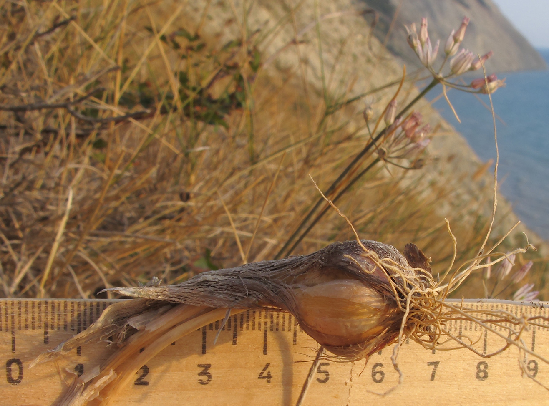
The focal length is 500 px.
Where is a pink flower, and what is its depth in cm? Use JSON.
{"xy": [487, 84], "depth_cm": 10.6}
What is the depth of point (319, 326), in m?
0.085
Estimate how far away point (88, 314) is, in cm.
9.7
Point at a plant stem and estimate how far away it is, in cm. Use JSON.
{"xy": [345, 173], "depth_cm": 11.0}
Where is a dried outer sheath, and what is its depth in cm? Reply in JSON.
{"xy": [314, 293], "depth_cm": 8.6}
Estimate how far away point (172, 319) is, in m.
0.092
